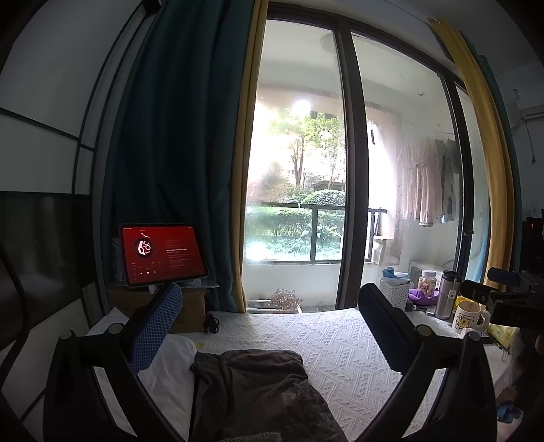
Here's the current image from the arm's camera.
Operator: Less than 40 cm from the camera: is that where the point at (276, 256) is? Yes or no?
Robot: no
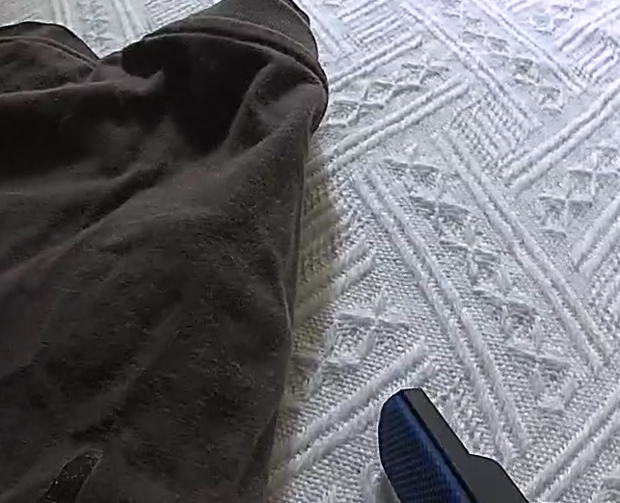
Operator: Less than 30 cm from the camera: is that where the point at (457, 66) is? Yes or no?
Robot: yes
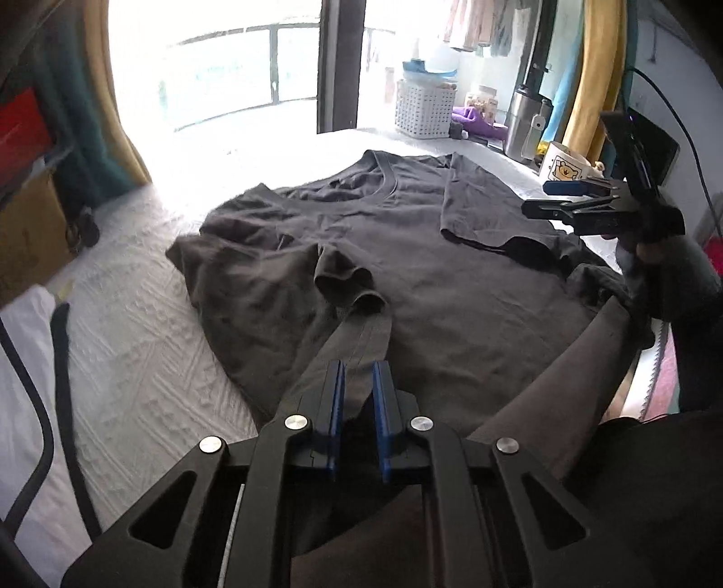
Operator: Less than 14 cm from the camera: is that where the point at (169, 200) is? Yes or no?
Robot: no
